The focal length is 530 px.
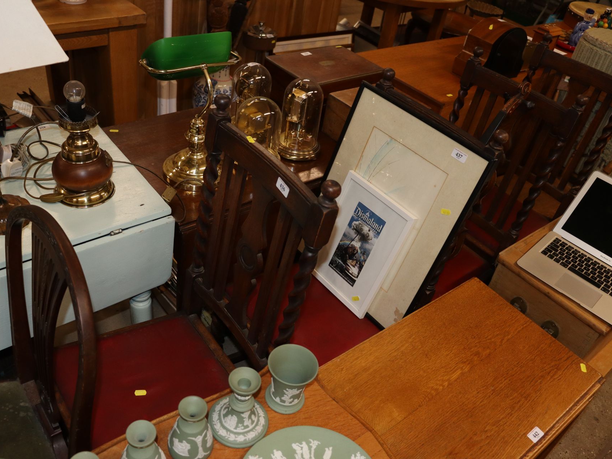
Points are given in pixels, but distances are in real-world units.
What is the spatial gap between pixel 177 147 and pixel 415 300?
92 centimetres

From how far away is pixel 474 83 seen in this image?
5.81 feet

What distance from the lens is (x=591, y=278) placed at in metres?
1.65

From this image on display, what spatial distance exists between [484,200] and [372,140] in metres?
0.83

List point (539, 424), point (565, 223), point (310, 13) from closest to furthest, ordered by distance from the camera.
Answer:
point (539, 424), point (565, 223), point (310, 13)

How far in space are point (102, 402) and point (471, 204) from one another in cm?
96

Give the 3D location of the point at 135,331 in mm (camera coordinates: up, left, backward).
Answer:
(-263, 440, -1374)

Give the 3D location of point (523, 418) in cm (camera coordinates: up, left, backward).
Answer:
(-39, -45, -111)

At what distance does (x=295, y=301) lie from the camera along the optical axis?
1.14 meters

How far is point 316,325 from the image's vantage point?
4.85 feet

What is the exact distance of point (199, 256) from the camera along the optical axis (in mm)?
1427

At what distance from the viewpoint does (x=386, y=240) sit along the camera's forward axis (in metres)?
1.44

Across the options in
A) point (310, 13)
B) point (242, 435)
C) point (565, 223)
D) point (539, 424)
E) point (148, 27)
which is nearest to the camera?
point (242, 435)

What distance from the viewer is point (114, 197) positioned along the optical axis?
1.46 m

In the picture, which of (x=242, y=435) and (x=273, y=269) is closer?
(x=242, y=435)

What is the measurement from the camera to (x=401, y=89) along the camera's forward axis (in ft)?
7.71

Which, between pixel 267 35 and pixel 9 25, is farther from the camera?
pixel 267 35

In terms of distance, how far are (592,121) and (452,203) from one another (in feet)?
3.20

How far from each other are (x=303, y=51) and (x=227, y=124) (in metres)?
1.21

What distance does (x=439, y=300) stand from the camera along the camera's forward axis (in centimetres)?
133

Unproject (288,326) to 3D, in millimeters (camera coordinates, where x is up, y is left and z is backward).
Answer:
(-220, 39, -1207)

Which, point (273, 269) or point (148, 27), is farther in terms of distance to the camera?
point (148, 27)

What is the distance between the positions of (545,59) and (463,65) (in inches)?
21.0
